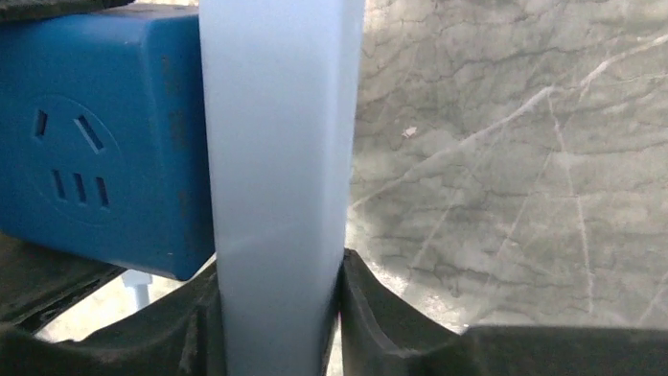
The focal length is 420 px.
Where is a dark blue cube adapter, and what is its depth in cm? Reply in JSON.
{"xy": [77, 86], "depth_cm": 8.2}
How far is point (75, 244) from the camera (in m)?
0.103
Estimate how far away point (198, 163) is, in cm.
9.2
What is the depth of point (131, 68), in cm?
7.7
